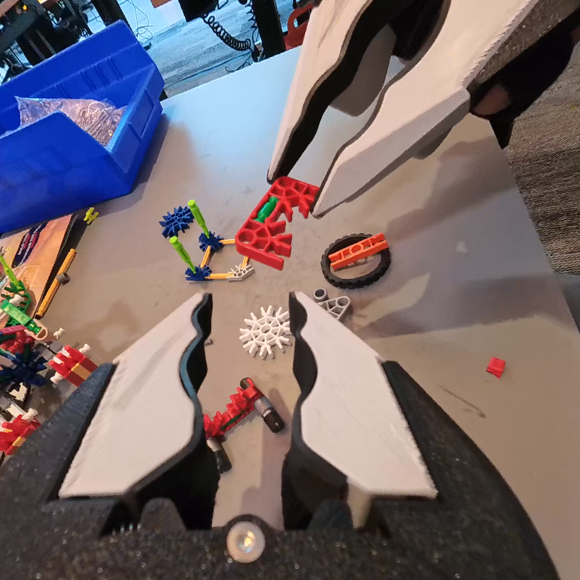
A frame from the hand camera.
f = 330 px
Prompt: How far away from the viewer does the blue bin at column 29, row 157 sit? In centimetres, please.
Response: Around 34.2 cm

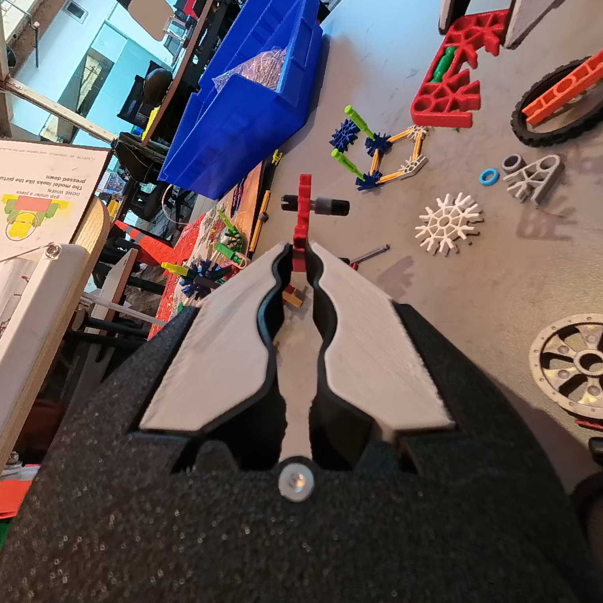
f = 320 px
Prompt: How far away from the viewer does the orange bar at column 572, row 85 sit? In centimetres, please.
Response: Around 14.3 cm

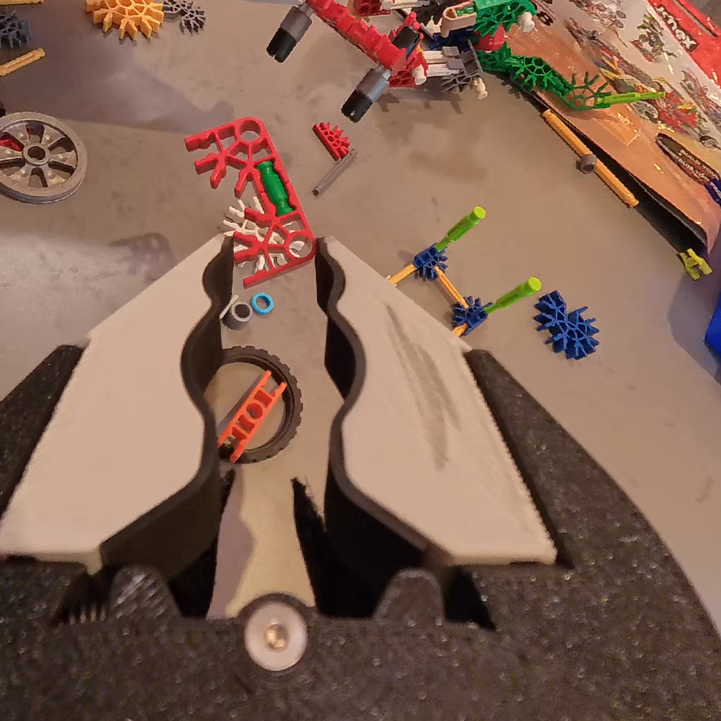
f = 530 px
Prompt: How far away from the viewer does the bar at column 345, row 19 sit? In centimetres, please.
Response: Around 17.6 cm

